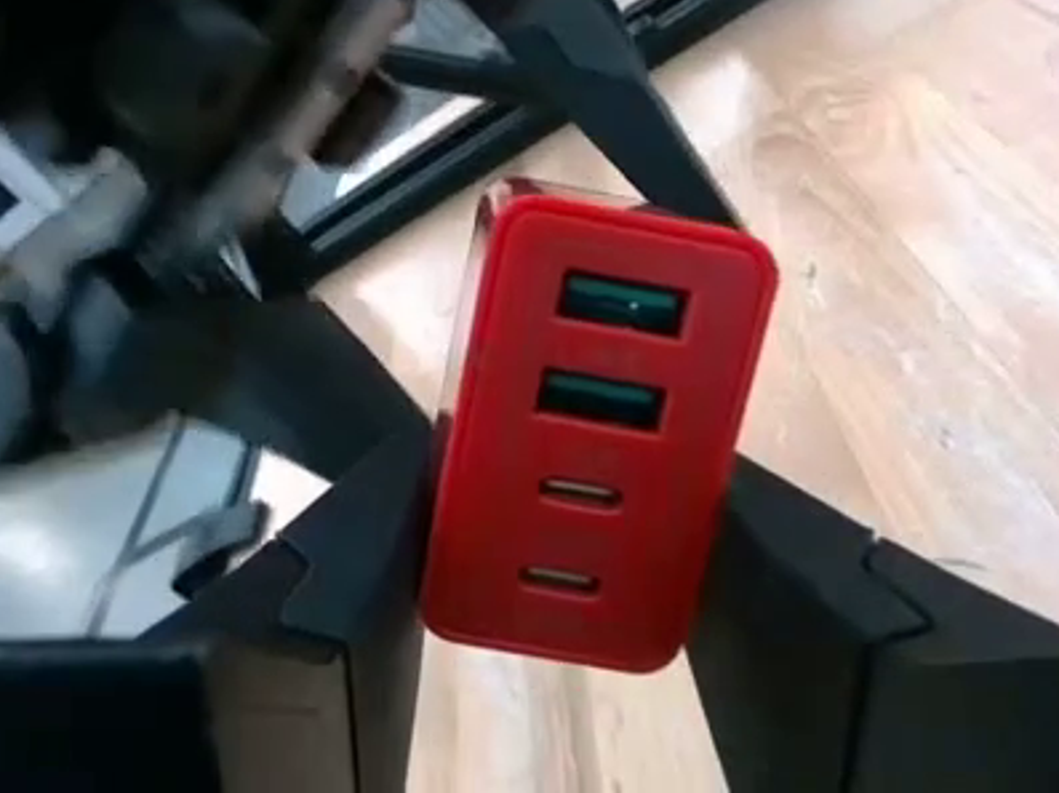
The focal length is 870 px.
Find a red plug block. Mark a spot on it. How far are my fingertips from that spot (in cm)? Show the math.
Where the fingertips would meet: pixel (541, 465), depth ≈ 10.9 cm
Red plug block: pixel (622, 289), depth ≈ 8.0 cm
Ahead = object depth − fingertip depth = 8.0 − 10.9 = -2.9 cm
Right of the fingertips ≈ 0.5 cm
Down from the fingertips ≈ -2.1 cm
Distance = √(ahead² + right² + down²) = √((-2.9)² + 0.5² + (-2.1)²) = 3.6 cm
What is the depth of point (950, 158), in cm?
31.3
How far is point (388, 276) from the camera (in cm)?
55.0
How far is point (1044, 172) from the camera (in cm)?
28.2
